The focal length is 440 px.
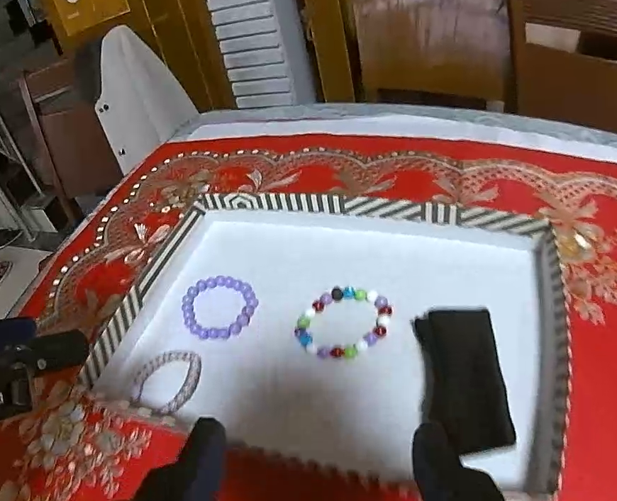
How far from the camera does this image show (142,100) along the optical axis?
0.907 metres

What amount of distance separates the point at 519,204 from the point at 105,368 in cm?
40.6

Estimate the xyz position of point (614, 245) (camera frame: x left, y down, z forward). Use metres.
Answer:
(-0.285, -0.016, 0.335)

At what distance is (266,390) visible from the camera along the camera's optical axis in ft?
0.953

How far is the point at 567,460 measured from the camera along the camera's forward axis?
0.212 metres

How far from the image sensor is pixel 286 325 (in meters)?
0.330

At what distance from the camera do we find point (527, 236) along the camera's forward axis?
13.10 inches

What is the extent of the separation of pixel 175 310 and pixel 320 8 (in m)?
0.905

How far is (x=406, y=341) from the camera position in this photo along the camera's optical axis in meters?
0.300

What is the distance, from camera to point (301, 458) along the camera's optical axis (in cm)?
24.6

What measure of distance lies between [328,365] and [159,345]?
143 millimetres

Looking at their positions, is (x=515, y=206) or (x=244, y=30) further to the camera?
(x=244, y=30)

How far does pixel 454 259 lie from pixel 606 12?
735 mm

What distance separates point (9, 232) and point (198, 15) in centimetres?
200.4

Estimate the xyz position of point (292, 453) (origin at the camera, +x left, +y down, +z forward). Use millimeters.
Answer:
(10, 127, 252)

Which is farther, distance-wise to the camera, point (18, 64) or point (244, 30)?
point (18, 64)

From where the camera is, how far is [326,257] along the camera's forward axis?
37.7 cm

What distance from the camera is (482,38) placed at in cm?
81.1

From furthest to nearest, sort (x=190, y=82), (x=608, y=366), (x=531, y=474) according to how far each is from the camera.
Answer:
1. (x=190, y=82)
2. (x=608, y=366)
3. (x=531, y=474)

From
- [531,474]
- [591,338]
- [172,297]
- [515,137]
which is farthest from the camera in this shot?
[515,137]

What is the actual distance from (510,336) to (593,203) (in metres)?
0.210

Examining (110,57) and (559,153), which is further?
(110,57)

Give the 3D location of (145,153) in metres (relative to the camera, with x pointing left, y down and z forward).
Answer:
(0.388, -0.243, 0.980)
